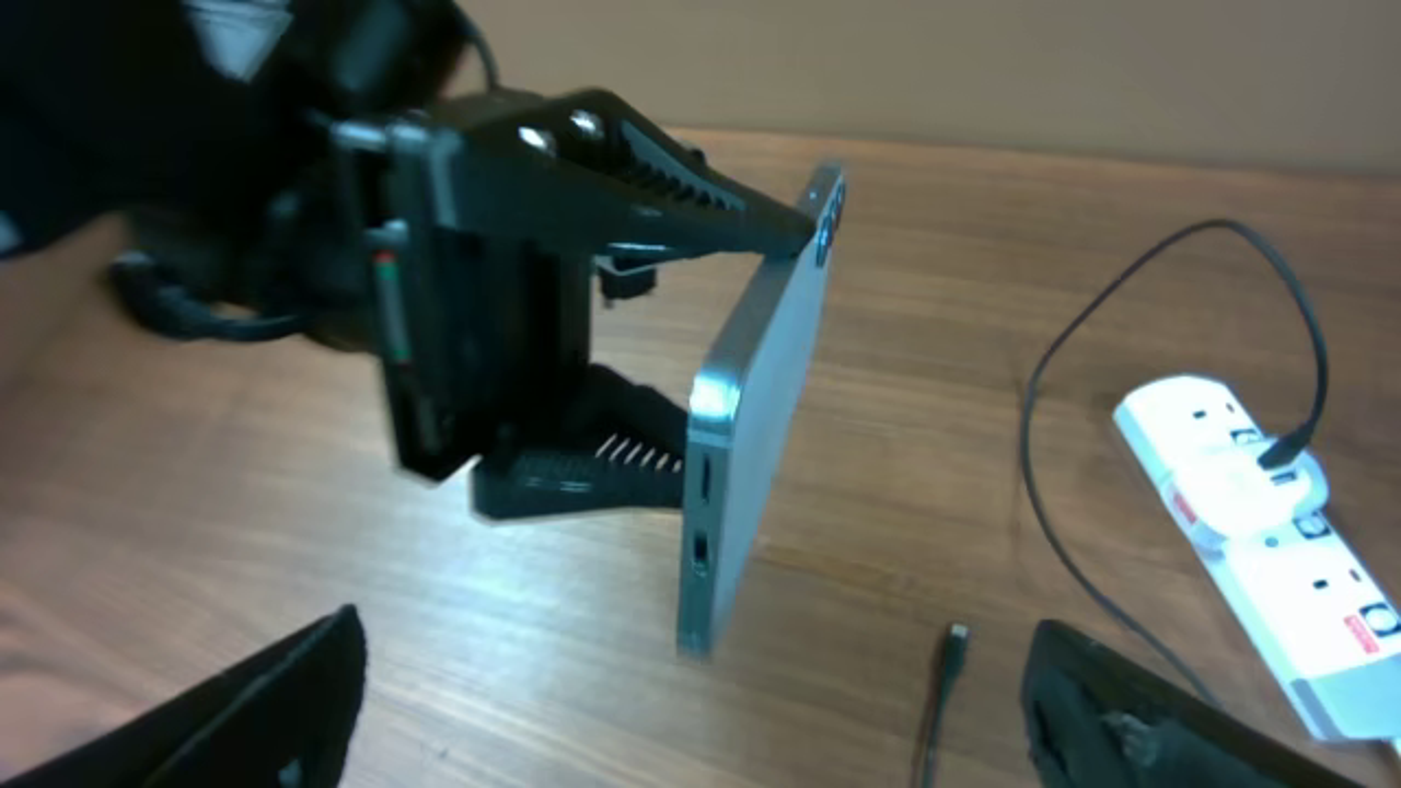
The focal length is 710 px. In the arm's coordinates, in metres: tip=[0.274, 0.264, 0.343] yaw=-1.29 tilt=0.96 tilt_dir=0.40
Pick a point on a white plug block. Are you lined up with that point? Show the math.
White plug block: at (1316, 611)
Going straight down, the gripper lands at: (798, 767)
Offset right in the image ≈ 0.276 m
Offset up in the image ≈ 0.072 m
Image right, in the arm's axes = (cos(yaw), sin(yaw)) = (cos(-1.29), sin(-1.29)) = (0.277, -0.961)
Image up, in the arm's axes = (-sin(yaw), cos(yaw)) = (0.961, 0.277)
Move = offset right · image right + offset up · image up = 0.276 · (0.277, -0.961) + 0.072 · (0.961, 0.277) = (0.146, -0.245) m
Target = tip + move = (0.274, 0.264) + (0.146, -0.245) = (0.420, 0.019) m
Length of the move = √(0.146² + (-0.245)²) = 0.285 m
Lined up (within 0.02 m)? 0.285 ≥ 0.02, so no
